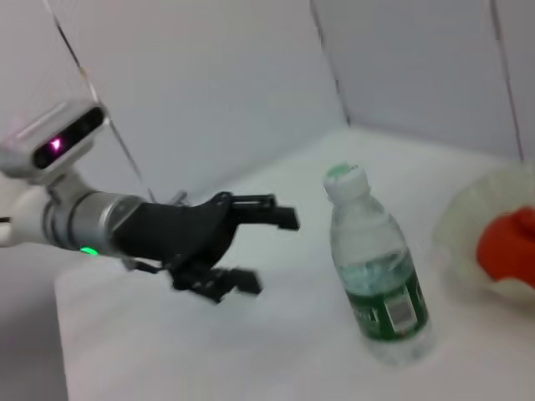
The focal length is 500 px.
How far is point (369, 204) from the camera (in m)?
0.37
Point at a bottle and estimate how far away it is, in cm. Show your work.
Position in the image: (372, 259)
Edges: (339, 277), (408, 250)
Apparent size = sqrt((408 - 339)^2 + (277 - 250)^2) = 74 px
Real size ≈ 5.7 cm
Depth = focal length * real size / apparent size = 500 * 5.7 / 74 = 38.5 cm
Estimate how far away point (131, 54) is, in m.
0.81
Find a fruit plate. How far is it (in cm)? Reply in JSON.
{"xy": [506, 190], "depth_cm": 51.0}
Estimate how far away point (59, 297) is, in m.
0.74
